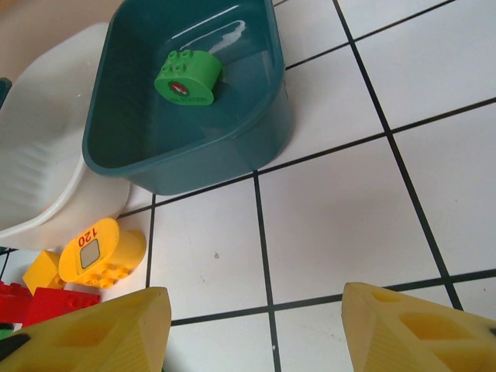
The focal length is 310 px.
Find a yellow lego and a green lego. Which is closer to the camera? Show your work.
Yellow lego: at (104, 255), depth ≈ 22.8 cm
Green lego: at (188, 75), depth ≈ 26.4 cm
Comparison: 22.8 < 26.4
Answer: yellow lego
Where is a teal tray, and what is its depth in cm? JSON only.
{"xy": [178, 135], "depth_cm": 29.1}
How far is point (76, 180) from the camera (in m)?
0.227
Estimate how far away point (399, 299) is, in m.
0.077
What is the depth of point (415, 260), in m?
0.170
